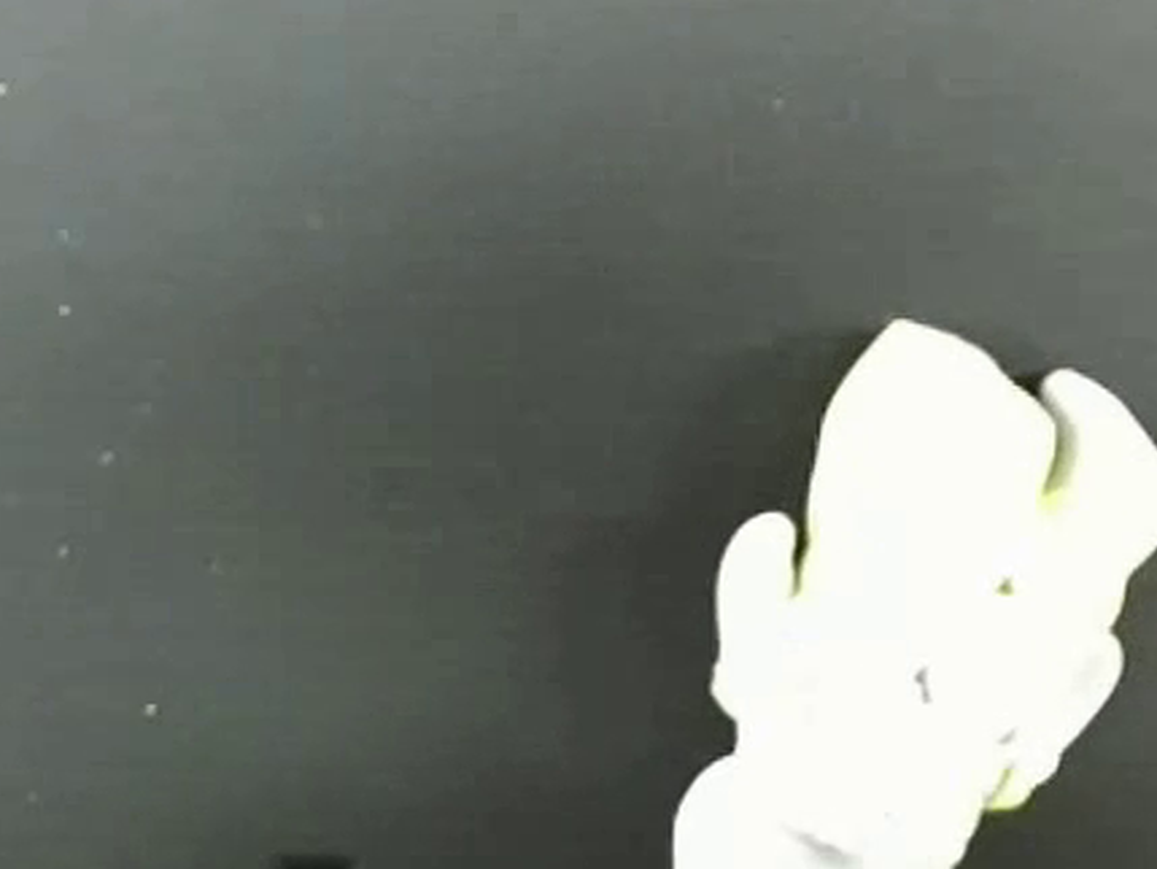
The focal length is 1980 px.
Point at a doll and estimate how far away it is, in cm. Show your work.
Position in the image: (883, 678)
Endpoints: (709, 686), (1023, 803)
Size in the image = √((1023 - 709)² + (803 - 686)²) = 335 px
Physical size ≈ 4.0 cm
Distance = focal length × physical size / size in the image = 1980 × 4.0 / 335 = 23.6 cm
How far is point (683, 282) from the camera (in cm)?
22.3
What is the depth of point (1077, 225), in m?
0.220
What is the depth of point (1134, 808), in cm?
24.8
